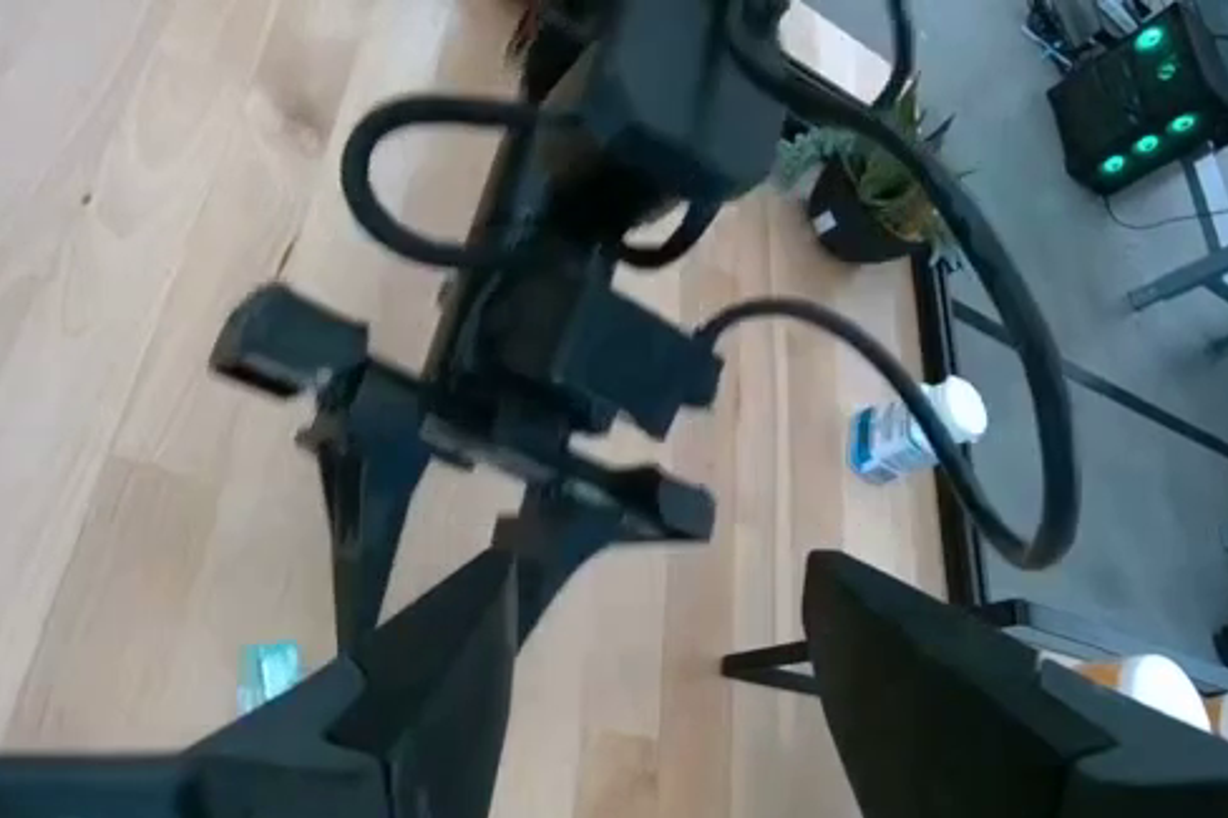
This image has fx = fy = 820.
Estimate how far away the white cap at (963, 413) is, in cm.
51.9
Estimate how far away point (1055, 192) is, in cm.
307.3
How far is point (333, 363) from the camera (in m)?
0.228
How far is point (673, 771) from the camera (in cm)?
41.9
